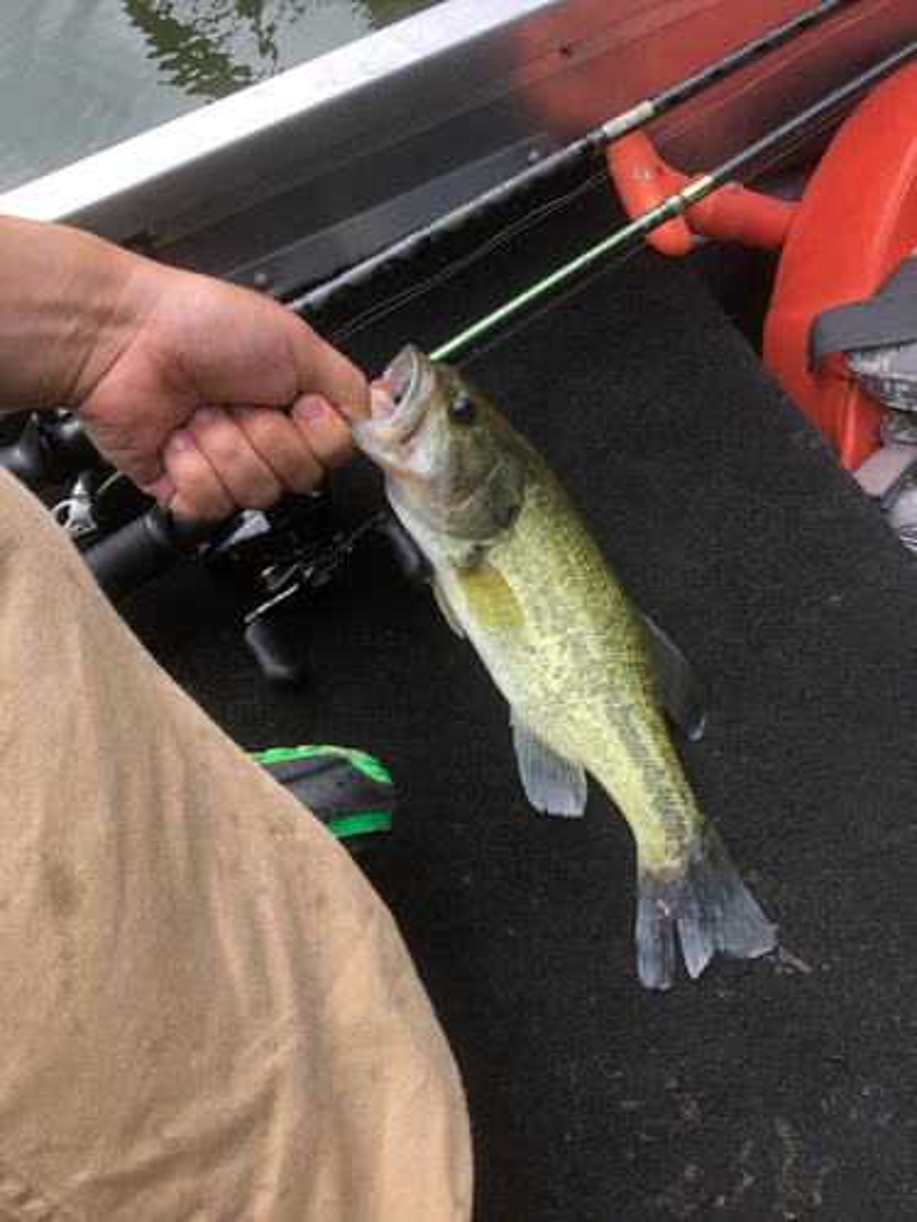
The fish mouth appears at a camera distance of 385mm.
From the viewpoint of this photo, the fish tail fin at pixel column 695, row 915 is 432mm away.
From the surface at column 421, row 866 to the fish dorsal fin at pixel column 678, row 683 it is 163mm.
The depth of the fish dorsal fin at pixel column 678, row 683 is 453mm.
The image puts the surface at column 827, row 587 at a depth of 512mm.
From the fish mouth at pixel column 394, row 406 to the fish tail fin at pixel column 695, row 915 it is 274mm.
